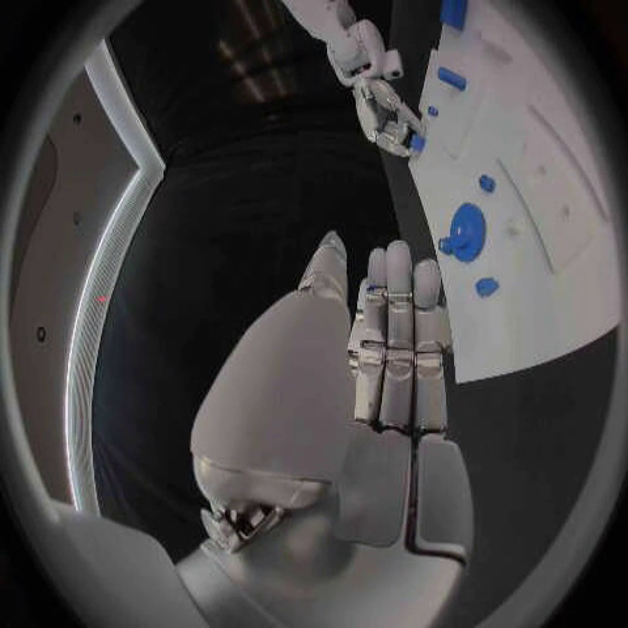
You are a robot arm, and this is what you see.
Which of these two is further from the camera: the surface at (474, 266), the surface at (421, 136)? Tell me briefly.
Probably the surface at (421, 136).
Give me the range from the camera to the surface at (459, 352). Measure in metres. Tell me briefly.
Maybe 0.201 metres.
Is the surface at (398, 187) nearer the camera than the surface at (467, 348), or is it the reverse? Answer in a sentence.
The surface at (467, 348) is closer.
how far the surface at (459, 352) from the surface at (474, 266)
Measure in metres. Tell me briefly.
About 0.097 metres apart.
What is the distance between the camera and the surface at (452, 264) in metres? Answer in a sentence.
It's about 0.216 metres away.
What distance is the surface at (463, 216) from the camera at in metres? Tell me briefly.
About 0.165 metres.
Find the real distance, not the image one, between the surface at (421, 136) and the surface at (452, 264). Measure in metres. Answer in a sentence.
They're about 0.220 metres apart.
